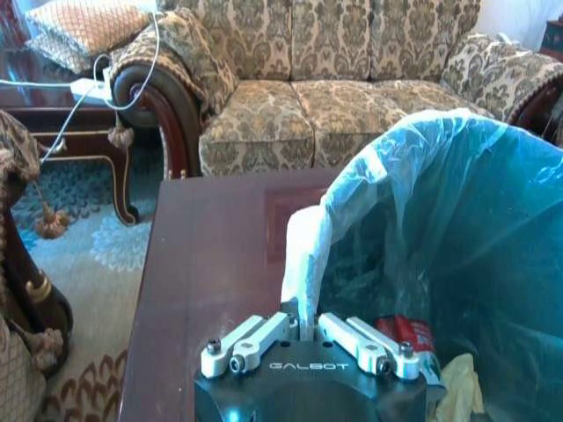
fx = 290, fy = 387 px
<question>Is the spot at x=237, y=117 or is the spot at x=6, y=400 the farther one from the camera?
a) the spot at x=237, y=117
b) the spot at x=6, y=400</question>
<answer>a)</answer>
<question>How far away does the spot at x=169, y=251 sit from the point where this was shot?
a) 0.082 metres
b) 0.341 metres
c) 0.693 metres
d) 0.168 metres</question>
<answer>c)</answer>
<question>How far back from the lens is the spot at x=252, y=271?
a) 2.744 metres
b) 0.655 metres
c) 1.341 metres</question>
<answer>b)</answer>
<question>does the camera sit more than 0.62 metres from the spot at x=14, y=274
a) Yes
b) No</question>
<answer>a)</answer>
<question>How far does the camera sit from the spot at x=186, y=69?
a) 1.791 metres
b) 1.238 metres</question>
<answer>b)</answer>
